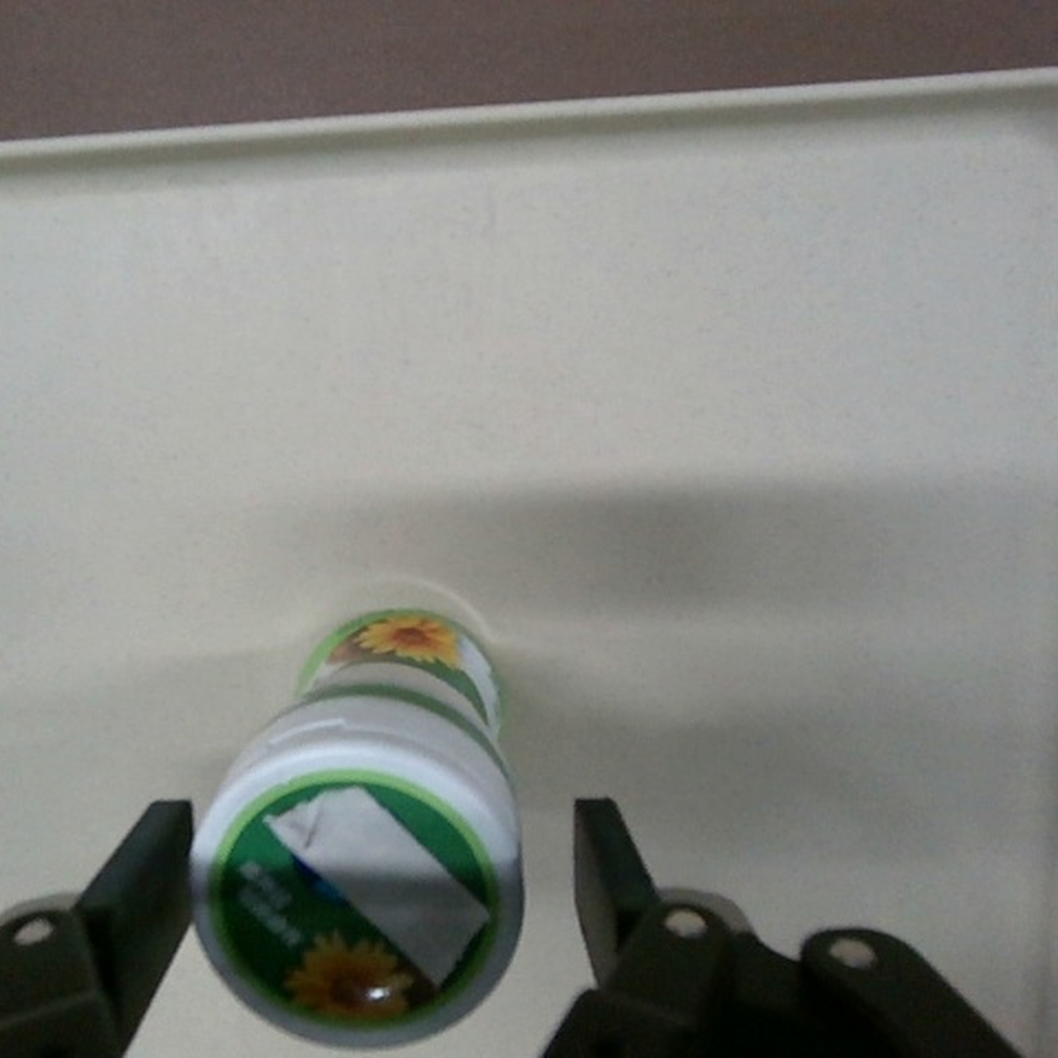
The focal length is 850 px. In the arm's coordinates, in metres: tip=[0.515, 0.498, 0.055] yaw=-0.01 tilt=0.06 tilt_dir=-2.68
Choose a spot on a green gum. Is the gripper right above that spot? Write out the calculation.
Green gum: pixel (364, 873)
Where the gripper would land: (386, 821)
Error right in the image ≈ 0.001 m
Error up in the image ≈ 0.009 m, ignoring height (the point only appears below the landing spot because of the viewpoint)
Image right, in the arm's axes = (cos(yaw), sin(yaw)) = (cos(-0.01), sin(-0.01)) = (1.000, -0.010)
Image up, in the arm's axes = (-sin(yaw), cos(yaw)) = (0.010, 1.000)
Move = error right × image right + error up × image up = 0.001 × (1.000, -0.010) + 0.009 × (0.010, 1.000) = (0.001, 0.009) m
Target = tip + move = (0.515, 0.498) + (0.001, 0.009) = (0.516, 0.507) m
Length of the move = √(0.001² + 0.009²) = 0.009 m
Lined up (within 0.02 m)? 0.009 < 0.02, so yes
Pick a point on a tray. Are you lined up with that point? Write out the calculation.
Tray: pixel (783, 331)
Where the gripper would land: (386, 821)
Error right in the image ≈ 0.089 m
Error up in the image ≈ 0.090 m
Image right, in the arm's axes = (cos(yaw), sin(yaw)) = (cos(-0.01), sin(-0.01)) = (1.000, -0.010)
Image up, in the arm's axes = (-sin(yaw), cos(yaw)) = (0.010, 1.000)
Move = error right × image right + error up × image up = 0.089 × (1.000, -0.010) + 0.090 × (0.010, 1.000) = (0.090, 0.089) m
Target = tip + move = (0.515, 0.498) + (0.090, 0.089) = (0.605, 0.587) m
Length of the move = √(0.090² + 0.089²) = 0.127 m
Lined up (within 0.02 m)? 0.127 ≥ 0.02, so no
